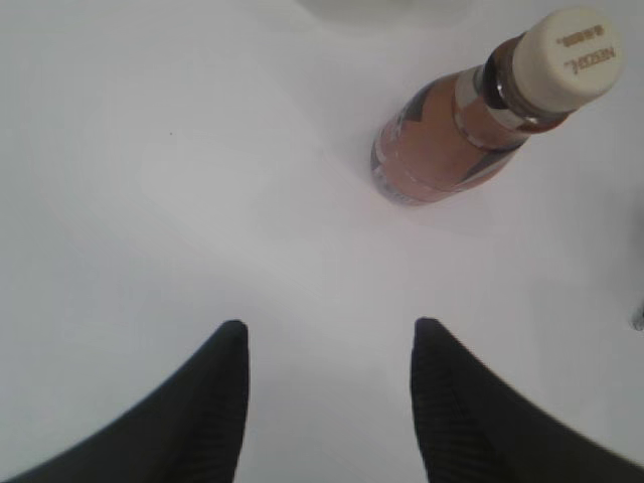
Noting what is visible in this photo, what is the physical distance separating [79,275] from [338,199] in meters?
0.151

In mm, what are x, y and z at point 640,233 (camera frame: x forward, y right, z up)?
(341, 217, -6)

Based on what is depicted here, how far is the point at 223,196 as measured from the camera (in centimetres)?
29.0

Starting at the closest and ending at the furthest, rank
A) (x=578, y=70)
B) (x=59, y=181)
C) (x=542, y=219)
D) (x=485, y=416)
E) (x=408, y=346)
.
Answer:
(x=485, y=416) < (x=578, y=70) < (x=59, y=181) < (x=408, y=346) < (x=542, y=219)

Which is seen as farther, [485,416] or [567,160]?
[567,160]

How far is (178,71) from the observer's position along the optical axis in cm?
29.4

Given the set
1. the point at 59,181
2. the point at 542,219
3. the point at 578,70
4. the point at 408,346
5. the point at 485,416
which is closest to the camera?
the point at 485,416

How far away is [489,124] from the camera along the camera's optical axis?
19.3 centimetres

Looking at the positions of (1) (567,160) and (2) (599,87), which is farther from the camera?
(1) (567,160)

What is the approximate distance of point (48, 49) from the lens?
0.926 feet

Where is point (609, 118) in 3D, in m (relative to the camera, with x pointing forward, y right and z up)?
(0.345, 0.198, 0.074)

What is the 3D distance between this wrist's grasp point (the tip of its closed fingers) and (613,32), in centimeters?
13.8

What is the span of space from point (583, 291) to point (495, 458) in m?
0.299

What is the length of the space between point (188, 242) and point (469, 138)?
164 millimetres

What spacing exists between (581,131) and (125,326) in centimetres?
31.5

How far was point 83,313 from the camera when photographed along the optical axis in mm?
269

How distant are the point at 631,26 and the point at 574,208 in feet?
0.470

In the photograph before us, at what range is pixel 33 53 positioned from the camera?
0.280 m

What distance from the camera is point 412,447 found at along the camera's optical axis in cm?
29.6

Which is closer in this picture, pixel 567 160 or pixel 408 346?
pixel 408 346

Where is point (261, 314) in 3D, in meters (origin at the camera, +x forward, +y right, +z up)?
(0.287, -0.035, -0.052)

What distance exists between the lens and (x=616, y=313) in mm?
331

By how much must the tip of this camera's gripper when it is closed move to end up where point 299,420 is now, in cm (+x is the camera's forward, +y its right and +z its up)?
(16.4, -1.5, -8.0)

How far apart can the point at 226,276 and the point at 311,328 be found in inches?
2.29

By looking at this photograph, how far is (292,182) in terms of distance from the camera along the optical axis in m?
0.299

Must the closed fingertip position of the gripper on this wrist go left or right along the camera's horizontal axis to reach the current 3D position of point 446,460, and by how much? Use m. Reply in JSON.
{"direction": "right", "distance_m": 0.021}

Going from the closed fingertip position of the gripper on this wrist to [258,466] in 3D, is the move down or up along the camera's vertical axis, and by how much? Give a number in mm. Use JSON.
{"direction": "down", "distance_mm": 102}
